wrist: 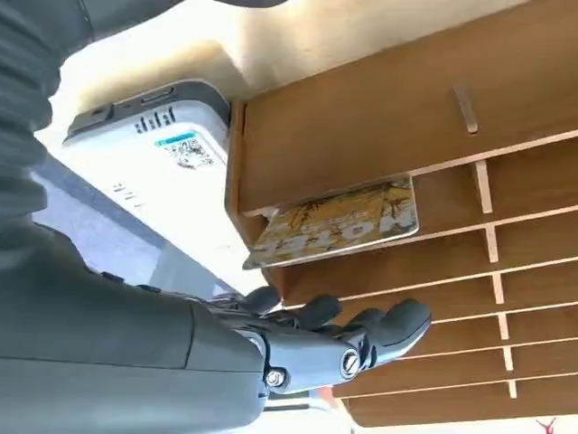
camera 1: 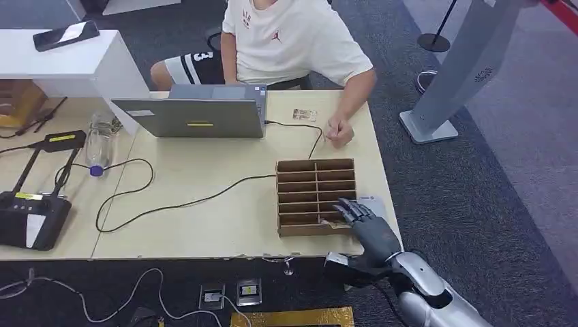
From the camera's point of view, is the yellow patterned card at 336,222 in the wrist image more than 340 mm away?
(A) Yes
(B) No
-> B
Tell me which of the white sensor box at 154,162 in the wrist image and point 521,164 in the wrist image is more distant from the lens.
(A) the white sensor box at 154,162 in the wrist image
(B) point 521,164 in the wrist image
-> A
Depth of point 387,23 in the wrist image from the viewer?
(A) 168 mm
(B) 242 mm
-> A
